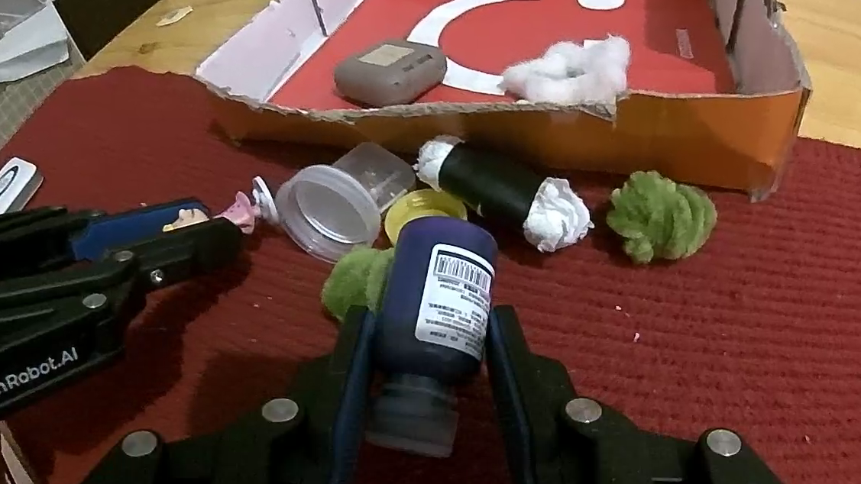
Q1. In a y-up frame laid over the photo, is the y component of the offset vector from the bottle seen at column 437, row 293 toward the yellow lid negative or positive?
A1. Positive.

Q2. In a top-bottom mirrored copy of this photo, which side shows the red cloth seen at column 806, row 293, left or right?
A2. Right.

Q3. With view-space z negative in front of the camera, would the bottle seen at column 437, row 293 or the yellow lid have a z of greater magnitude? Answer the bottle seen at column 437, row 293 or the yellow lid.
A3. The yellow lid.

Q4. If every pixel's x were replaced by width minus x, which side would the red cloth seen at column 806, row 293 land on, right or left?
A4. Left.

